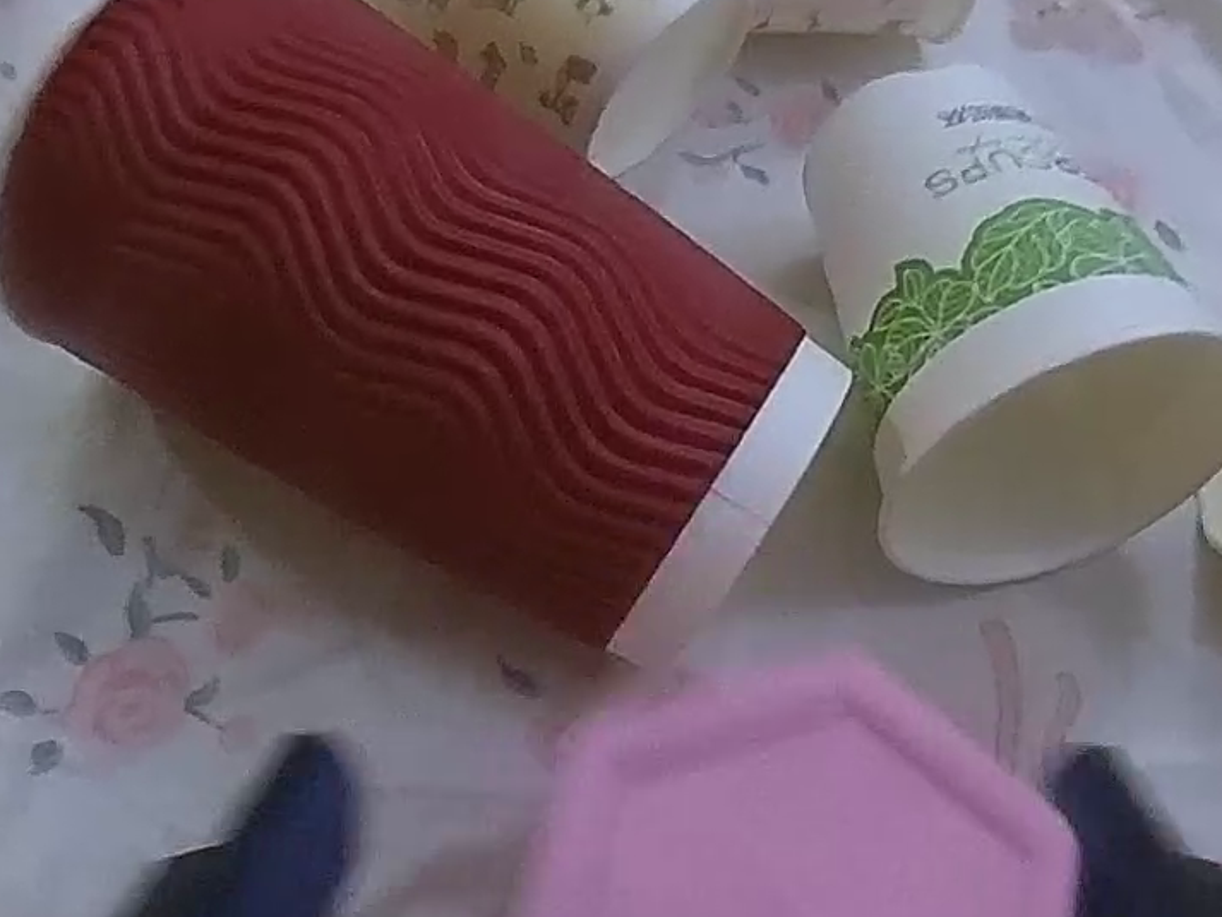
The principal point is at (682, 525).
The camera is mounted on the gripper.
- Can you work out the 3D position of the red ribbed cup relative to the camera? Please use x forward, y right, z down and give the numbers in metres.
= (0.136, -0.060, -0.038)
